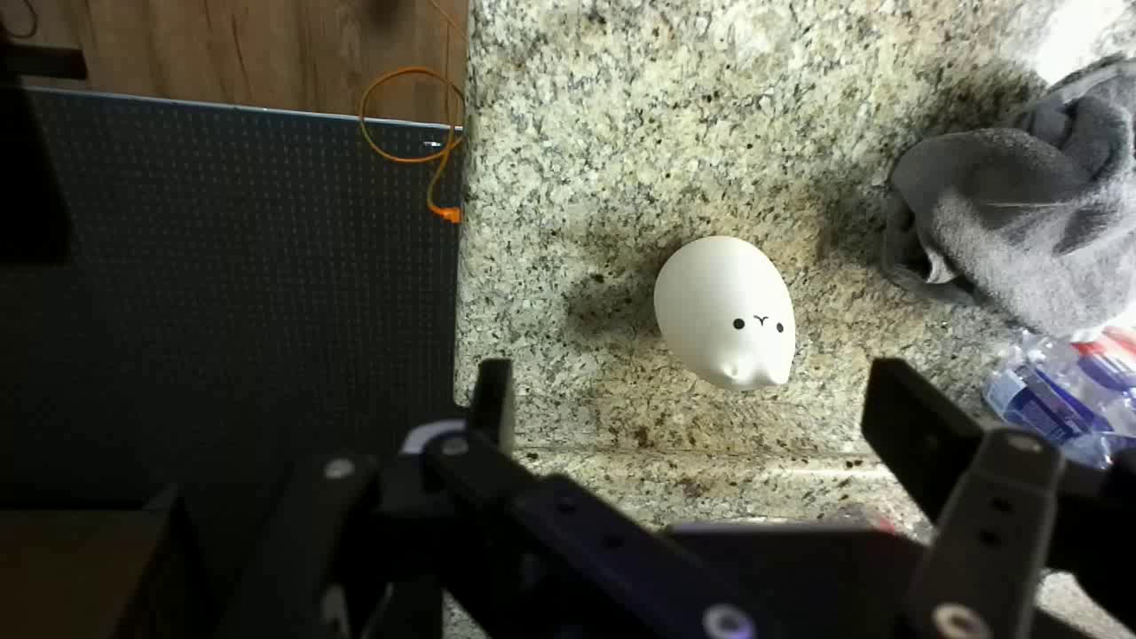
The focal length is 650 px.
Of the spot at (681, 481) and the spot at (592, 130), the spot at (681, 481) is higher.
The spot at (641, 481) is 11.6 cm above the work surface.
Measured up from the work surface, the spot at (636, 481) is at 11.6 cm.
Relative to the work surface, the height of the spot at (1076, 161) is 12.6 cm.
